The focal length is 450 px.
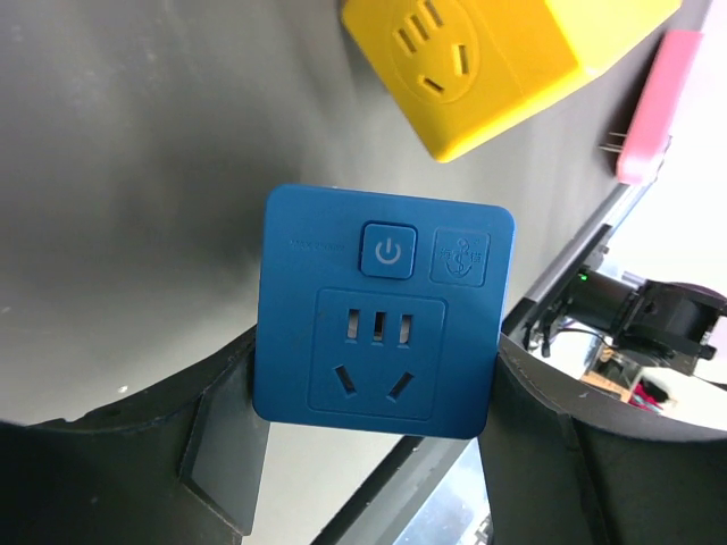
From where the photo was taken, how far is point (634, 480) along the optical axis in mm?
53

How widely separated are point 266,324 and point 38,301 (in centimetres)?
5.8

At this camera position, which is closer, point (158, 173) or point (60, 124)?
point (60, 124)

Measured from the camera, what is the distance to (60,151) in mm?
100

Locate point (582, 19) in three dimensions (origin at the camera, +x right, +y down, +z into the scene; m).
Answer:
(0.048, -0.057, 0.099)

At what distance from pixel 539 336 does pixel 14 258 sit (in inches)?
19.14

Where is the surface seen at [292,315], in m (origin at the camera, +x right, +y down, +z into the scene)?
(-0.019, 0.010, 0.108)

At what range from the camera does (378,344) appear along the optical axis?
0.109m

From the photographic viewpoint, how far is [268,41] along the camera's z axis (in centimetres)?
12.5

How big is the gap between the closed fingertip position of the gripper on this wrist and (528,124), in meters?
0.195

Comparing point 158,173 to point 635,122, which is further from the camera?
point 635,122

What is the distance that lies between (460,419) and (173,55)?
0.380ft

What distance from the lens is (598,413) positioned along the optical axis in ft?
0.236

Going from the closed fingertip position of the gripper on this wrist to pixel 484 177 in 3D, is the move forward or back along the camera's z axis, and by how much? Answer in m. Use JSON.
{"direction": "forward", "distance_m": 0.112}

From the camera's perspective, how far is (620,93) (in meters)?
0.385

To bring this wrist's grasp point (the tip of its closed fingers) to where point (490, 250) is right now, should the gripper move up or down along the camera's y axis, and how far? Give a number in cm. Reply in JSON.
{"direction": "up", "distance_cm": 2.5}

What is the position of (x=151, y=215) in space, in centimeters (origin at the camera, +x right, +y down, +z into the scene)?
(-6.0, -1.6, 12.2)

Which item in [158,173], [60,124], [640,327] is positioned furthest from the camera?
[640,327]

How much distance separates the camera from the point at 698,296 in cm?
44.0

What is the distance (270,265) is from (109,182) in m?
0.047

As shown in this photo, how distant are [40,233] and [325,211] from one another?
68 millimetres

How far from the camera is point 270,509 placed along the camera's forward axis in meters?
0.243

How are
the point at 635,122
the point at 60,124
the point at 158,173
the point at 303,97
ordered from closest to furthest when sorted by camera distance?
the point at 60,124 < the point at 158,173 < the point at 303,97 < the point at 635,122

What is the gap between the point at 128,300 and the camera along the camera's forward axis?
0.420 feet

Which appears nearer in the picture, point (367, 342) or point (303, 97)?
point (367, 342)

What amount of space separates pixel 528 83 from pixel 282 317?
8.4 cm

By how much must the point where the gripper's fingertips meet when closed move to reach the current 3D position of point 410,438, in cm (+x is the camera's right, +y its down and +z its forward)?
(3.5, 12.4, 23.4)
